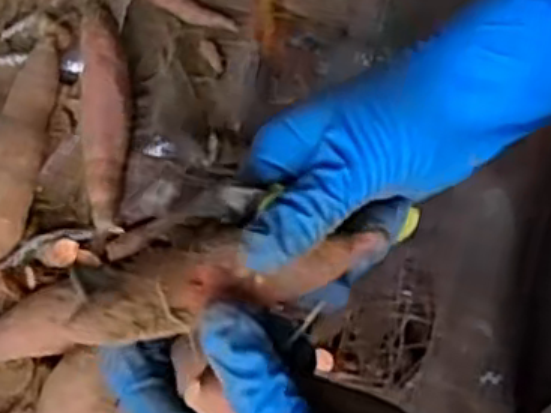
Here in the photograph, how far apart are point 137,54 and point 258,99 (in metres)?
0.07

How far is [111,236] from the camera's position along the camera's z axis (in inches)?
17.80

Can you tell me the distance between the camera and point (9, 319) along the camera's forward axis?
0.42 metres

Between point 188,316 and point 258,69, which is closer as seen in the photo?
point 188,316

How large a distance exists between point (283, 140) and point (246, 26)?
0.516 feet

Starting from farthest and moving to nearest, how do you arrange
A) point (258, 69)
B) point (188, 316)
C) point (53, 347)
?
point (258, 69) > point (53, 347) > point (188, 316)

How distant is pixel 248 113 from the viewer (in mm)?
478

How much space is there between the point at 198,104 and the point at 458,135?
0.18 meters

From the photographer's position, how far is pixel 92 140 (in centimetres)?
44.5

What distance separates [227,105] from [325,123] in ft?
0.50

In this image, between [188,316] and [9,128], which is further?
[9,128]

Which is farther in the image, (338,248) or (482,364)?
(482,364)

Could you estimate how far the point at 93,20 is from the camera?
1.506ft

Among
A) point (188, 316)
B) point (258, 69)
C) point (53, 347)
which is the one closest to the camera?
point (188, 316)

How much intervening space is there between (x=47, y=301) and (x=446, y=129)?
0.665 ft

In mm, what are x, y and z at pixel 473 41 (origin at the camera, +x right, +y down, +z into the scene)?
(74, -62, 344)

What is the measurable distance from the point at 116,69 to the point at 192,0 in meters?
0.07

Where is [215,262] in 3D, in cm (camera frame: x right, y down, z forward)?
(-2.2, 2.0, 32.5)

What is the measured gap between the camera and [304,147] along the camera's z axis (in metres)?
0.34

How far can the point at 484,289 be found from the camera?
1.462ft

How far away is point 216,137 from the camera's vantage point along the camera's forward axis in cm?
47.0

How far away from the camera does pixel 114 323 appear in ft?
1.00

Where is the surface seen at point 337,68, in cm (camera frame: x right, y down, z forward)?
(3.3, -7.5, 48.6)
